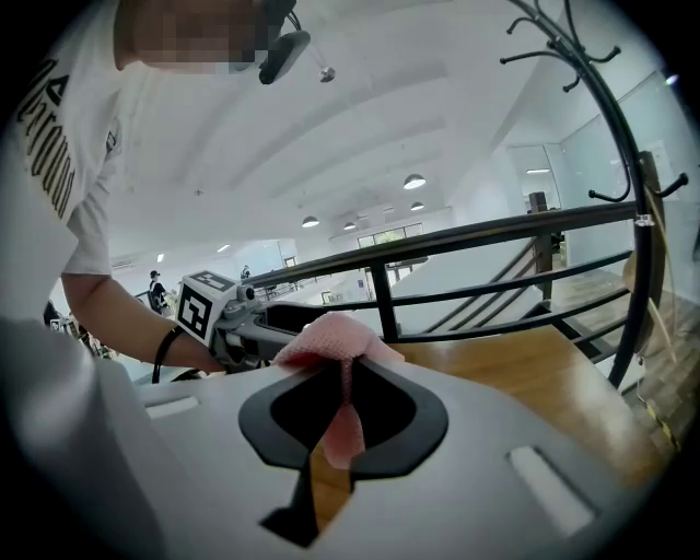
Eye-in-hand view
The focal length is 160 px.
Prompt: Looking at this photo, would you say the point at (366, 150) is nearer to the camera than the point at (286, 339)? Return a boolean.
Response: False

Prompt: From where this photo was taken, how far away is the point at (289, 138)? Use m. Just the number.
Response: 2.74

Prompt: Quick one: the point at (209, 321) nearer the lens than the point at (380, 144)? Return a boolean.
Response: True

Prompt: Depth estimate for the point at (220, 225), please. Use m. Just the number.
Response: 3.94

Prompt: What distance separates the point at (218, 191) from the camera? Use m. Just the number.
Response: 3.46

